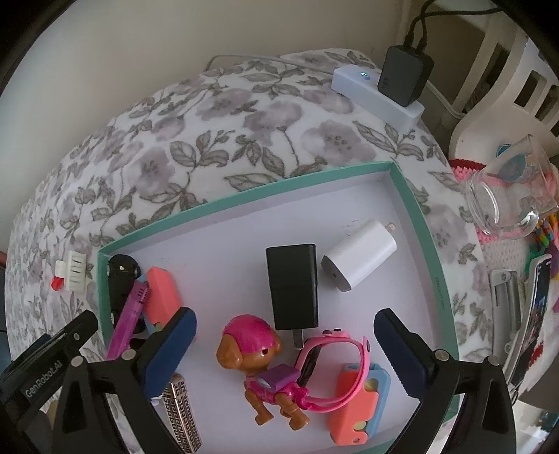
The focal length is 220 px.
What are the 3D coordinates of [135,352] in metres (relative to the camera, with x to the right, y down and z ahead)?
(-0.059, 0.043, 0.063)

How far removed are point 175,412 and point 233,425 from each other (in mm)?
51

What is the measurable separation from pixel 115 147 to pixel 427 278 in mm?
436

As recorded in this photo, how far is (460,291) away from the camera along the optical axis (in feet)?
0.48

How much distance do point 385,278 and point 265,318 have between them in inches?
3.96

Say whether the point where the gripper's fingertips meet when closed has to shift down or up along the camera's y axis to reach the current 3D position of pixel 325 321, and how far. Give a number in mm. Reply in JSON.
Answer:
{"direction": "down", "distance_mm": 21}

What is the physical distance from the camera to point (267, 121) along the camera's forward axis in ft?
0.69

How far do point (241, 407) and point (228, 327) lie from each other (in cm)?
8.2

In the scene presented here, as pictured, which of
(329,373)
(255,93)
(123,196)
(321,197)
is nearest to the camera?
(329,373)

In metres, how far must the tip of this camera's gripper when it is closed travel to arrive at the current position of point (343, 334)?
0.04

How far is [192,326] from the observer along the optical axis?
0.10 metres

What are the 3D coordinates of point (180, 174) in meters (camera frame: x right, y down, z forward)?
(-0.111, -0.077, 0.204)

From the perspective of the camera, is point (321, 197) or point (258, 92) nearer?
point (321, 197)

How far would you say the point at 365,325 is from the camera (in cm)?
15.0

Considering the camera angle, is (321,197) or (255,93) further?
(255,93)

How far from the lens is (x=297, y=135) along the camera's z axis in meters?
0.20

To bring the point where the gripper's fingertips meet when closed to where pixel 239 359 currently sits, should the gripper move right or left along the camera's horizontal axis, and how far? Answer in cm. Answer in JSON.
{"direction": "left", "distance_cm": 2.8}

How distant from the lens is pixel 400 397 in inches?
5.08

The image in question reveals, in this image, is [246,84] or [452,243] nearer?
[452,243]

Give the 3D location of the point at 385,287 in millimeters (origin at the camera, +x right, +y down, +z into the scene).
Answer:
(82, 33, 156)

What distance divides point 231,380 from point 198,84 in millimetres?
392

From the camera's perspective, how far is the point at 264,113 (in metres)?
0.21

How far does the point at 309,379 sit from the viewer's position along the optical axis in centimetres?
14.3

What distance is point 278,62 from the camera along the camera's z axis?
0.25 metres

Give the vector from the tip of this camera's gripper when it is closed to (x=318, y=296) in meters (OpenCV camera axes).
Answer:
(0.026, 0.002, 0.030)

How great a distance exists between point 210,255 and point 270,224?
57 millimetres

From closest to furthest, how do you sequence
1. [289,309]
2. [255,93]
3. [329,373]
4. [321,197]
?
[289,309], [329,373], [321,197], [255,93]
